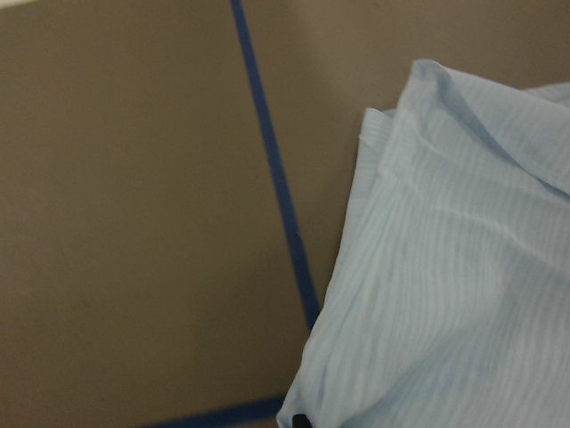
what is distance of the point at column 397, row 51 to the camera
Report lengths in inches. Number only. 13.4
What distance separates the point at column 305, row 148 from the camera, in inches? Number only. 12.0
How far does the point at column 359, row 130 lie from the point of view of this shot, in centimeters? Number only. 30.7
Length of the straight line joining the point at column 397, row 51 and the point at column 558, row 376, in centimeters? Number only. 25.7
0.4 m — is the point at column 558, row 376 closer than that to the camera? Yep
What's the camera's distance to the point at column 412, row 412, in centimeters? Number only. 21.2
